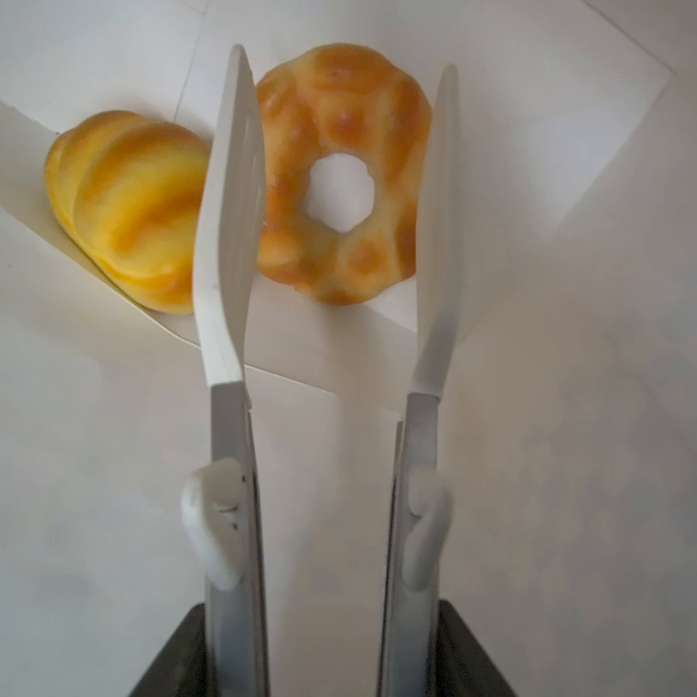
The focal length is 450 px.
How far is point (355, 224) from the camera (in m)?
0.221
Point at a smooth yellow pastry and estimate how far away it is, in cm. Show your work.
Location: (126, 169)
Opposite edges: (113, 282), (132, 113)
Size in pixels = √((132 - 113)² + (282 - 113)²) = 170 px
True size ≈ 6.6 cm
Depth = focal length × true size / size in pixels = 450 × 6.6 / 170 = 17.5 cm
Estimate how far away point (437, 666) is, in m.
0.082
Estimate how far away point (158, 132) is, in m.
0.180
